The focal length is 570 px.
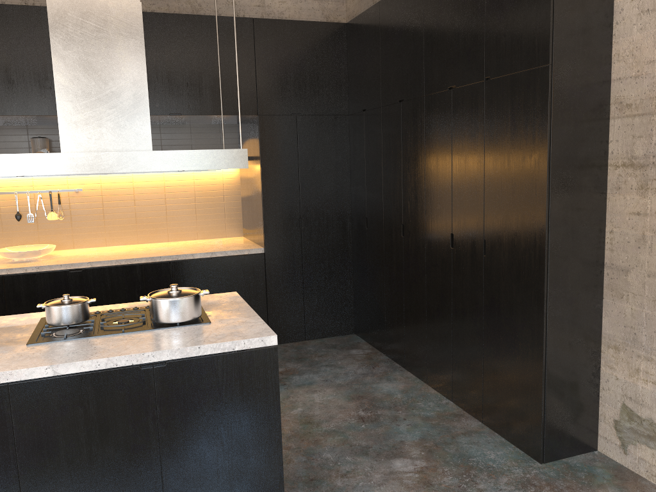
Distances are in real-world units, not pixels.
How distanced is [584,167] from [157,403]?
245 cm

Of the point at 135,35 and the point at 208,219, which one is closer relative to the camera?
the point at 135,35

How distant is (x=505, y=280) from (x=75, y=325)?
2.37 m

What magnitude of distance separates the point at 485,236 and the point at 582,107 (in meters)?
0.92

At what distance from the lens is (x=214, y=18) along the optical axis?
493 cm

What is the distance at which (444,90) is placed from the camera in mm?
3825

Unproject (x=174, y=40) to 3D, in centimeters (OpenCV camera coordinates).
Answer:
(-131, -176, 484)

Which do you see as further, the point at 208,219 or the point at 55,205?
the point at 208,219

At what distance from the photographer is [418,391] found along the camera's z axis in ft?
14.0

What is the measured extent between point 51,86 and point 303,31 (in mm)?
2210

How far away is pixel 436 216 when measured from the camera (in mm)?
4058

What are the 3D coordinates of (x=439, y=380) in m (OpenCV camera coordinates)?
(0.83, 0.99, 4.20)

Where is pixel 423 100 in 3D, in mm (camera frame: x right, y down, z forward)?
(691, -1047, 4101)

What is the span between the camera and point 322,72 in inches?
209

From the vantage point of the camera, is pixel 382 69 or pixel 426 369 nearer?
pixel 426 369

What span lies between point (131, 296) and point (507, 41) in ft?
11.9

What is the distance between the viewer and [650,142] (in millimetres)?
2832

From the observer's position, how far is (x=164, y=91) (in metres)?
4.87

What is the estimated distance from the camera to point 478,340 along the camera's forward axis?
3683mm

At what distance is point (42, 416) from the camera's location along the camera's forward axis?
2.28 metres

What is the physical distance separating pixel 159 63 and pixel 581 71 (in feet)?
11.1

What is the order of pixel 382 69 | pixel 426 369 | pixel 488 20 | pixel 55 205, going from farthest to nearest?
pixel 55 205, pixel 382 69, pixel 426 369, pixel 488 20

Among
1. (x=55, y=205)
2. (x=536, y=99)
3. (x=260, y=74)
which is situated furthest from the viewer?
(x=55, y=205)
